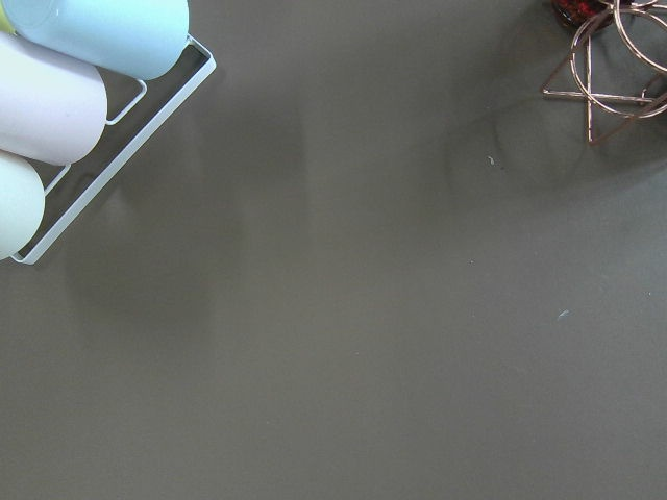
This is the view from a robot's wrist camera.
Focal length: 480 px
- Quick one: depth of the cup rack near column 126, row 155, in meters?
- 0.400 m.
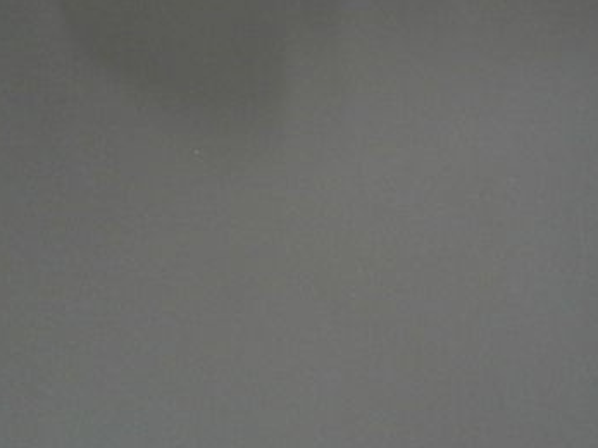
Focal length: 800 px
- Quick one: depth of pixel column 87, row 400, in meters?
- 0.401 m.
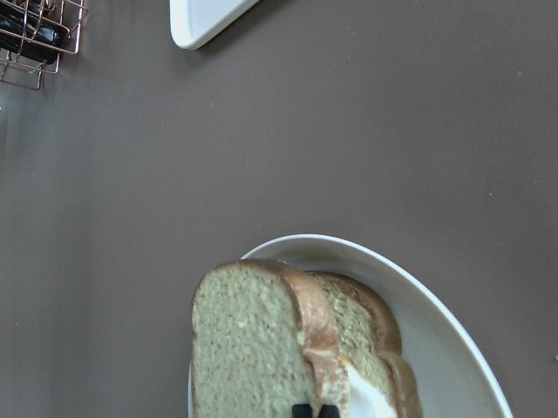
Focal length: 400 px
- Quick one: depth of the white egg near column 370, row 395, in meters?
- 0.175 m.
